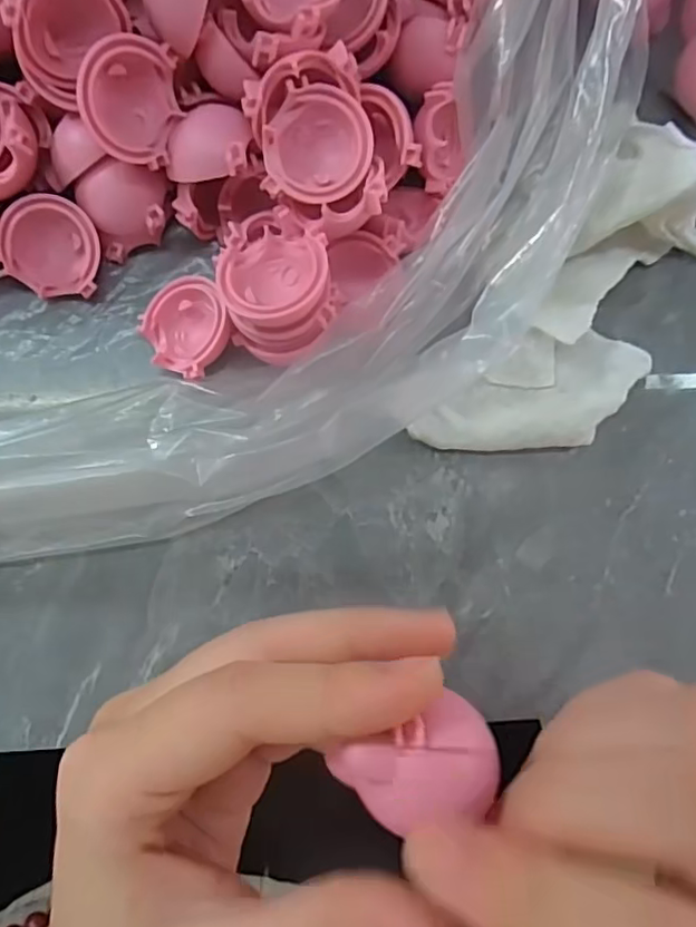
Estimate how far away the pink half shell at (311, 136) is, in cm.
17.5
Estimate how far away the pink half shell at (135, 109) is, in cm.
17.5
